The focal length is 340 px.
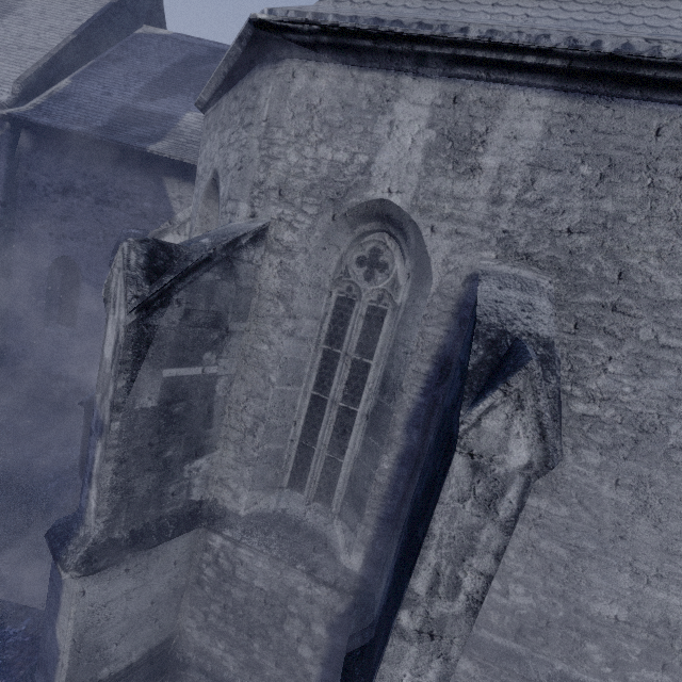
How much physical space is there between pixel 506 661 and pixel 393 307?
3.71m

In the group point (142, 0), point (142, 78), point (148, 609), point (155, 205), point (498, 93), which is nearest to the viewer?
point (498, 93)

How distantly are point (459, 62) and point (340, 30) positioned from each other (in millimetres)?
1099

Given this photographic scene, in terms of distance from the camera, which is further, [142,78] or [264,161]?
[142,78]

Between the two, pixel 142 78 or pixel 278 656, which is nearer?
pixel 278 656

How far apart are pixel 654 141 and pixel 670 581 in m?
3.79

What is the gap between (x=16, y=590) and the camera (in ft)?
16.4

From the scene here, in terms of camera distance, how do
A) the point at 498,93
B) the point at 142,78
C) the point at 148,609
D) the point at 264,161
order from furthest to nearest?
the point at 142,78 > the point at 148,609 > the point at 264,161 > the point at 498,93

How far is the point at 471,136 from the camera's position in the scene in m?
3.07

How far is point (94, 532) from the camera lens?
10.8 ft

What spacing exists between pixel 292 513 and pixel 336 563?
742 millimetres

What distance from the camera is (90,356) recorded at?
9.57 meters

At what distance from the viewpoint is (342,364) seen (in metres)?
3.92

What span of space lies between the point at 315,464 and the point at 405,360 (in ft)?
5.73

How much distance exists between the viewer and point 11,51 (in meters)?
9.20

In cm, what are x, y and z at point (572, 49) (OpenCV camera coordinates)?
(177, -222, 260)

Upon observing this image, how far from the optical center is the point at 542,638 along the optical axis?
3406mm

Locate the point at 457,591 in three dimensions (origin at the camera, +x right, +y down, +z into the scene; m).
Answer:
(0.81, 1.73, 2.35)

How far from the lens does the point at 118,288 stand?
9.86ft

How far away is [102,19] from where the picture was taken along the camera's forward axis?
10039mm

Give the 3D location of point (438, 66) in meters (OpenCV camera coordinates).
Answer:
(0.86, -2.42, 3.01)

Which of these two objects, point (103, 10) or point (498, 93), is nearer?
point (498, 93)

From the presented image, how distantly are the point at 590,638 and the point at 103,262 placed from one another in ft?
38.0
